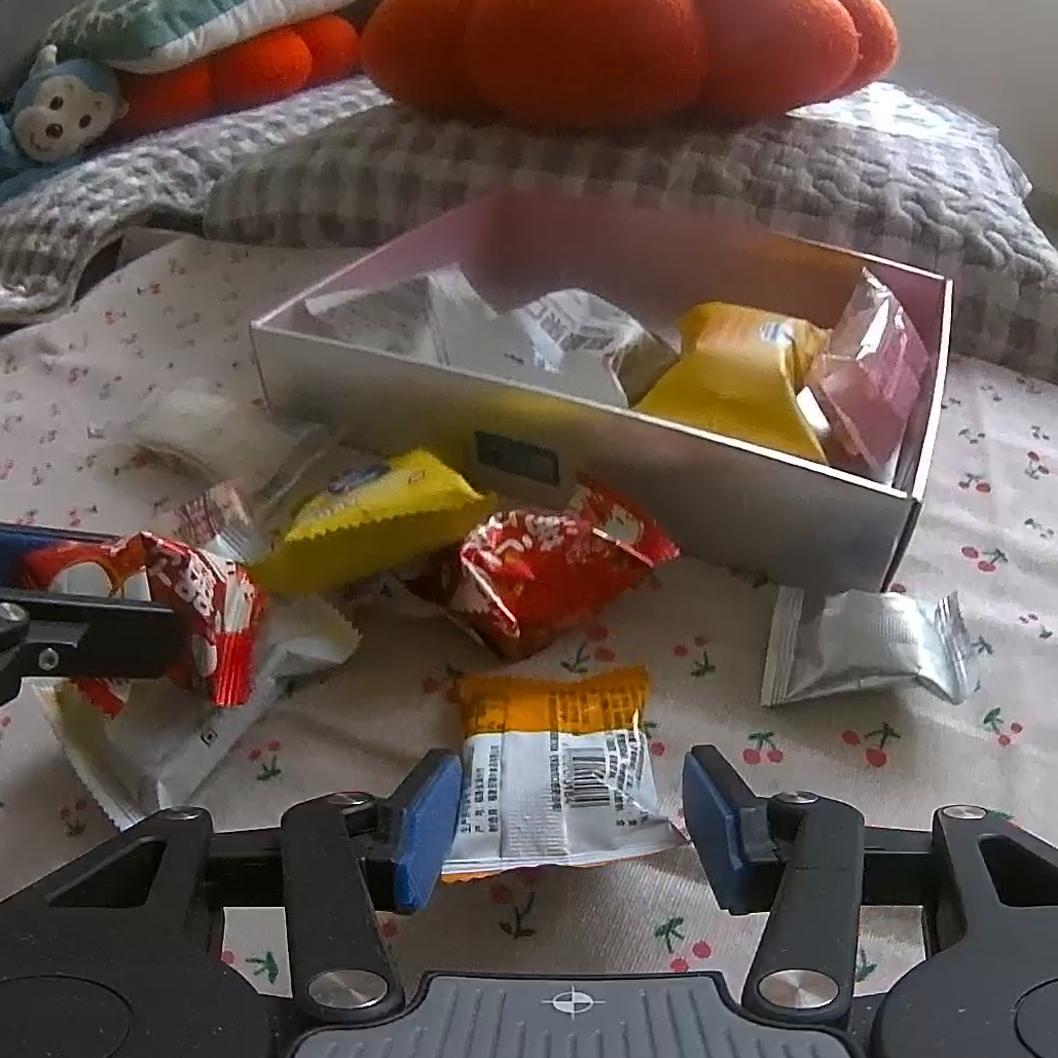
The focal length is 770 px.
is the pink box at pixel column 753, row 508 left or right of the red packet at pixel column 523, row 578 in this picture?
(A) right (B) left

(A)

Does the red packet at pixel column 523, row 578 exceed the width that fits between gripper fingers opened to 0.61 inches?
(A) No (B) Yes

(B)

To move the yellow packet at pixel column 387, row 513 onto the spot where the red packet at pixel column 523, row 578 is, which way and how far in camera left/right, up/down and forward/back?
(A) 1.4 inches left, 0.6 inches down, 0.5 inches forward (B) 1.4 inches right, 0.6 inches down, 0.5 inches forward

(B)

